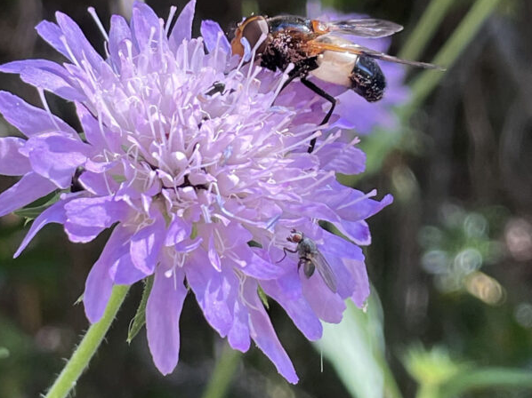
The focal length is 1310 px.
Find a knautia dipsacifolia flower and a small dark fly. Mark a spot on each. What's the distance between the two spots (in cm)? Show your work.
Knautia dipsacifolia flower: pixel (184, 180), depth ≈ 11.0 cm
Small dark fly: pixel (312, 259), depth ≈ 10.6 cm
Offset in the image plane ≈ 1.2 cm
Depth offset = 11.0 - 10.6 = 0.4 cm
Straight-line distance = √(offset in the image plane² + depth offset²) = √(1.2² + 0.4²) = 1.3 cm
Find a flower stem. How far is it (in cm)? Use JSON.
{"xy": [447, 55], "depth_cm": 17.3}
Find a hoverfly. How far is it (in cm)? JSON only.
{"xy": [320, 51], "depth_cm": 11.7}
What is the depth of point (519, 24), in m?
0.204
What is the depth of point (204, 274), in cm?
10.5
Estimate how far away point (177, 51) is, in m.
0.115
